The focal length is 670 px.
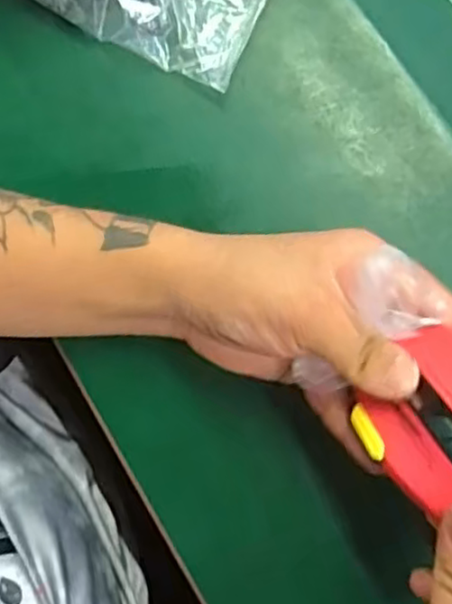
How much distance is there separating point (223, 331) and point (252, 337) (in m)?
0.014

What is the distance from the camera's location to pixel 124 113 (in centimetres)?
37.9

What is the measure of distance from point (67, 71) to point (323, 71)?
0.152 meters

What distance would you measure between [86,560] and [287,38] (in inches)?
12.46

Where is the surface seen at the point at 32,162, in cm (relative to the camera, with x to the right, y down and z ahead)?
(-11.3, -8.2, 38.5)

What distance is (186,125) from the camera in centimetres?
37.9

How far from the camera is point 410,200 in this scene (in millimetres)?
367

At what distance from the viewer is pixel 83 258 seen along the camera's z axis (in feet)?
1.034

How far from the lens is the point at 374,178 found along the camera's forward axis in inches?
14.54

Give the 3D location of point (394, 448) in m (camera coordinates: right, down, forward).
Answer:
(0.071, 0.059, 0.291)

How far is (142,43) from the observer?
1.224ft

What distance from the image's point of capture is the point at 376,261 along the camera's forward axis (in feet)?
0.868

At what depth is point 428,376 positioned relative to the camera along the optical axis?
29.0 centimetres

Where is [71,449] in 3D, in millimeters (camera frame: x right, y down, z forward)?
(-95, 88, 442)

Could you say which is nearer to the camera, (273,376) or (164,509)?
(273,376)

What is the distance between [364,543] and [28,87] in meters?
0.307

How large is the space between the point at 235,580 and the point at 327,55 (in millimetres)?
290

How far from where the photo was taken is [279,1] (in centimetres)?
38.0

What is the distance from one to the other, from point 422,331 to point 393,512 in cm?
10.2
